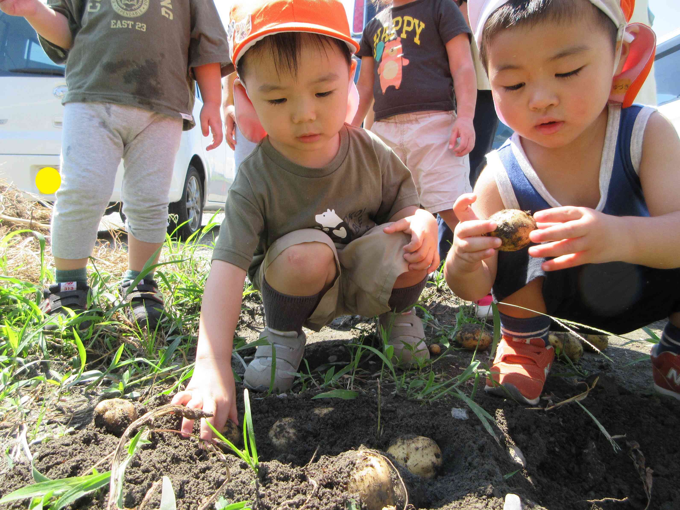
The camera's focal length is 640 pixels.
Depth of the grey sneaker at (283, 361) from the viewer? (in centimeters) Use a full sentence.
In camera coordinates, the grey sneaker at (283, 361) has a depth of 78.6 centimetres.
Need to know the nearer one: the navy striped sock at (525, 327) or the small potato at (417, 455). Use a full sentence.
Looking at the navy striped sock at (525, 327) and the small potato at (417, 455), what sits nearer the lens is the small potato.
Determine whether the brown knee sock at (286, 309) is located at a distance greater than 61 centimetres from the camera.
yes
Say how far the brown knee sock at (286, 309) is from the grey sneaker at (283, 361). (in centimeters) Use a full sentence.
From the brown knee sock at (286, 309) to the grey sneaker at (283, 361) it is 6.6 centimetres.
